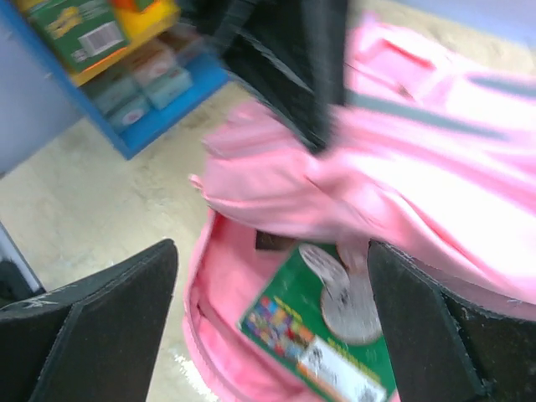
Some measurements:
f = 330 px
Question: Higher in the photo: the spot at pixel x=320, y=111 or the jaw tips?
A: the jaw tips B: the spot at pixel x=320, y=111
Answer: B

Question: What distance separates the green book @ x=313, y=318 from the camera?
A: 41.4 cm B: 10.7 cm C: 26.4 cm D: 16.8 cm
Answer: C

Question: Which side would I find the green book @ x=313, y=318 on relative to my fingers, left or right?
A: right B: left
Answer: A

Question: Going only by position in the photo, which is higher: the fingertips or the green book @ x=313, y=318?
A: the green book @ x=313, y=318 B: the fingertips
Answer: B

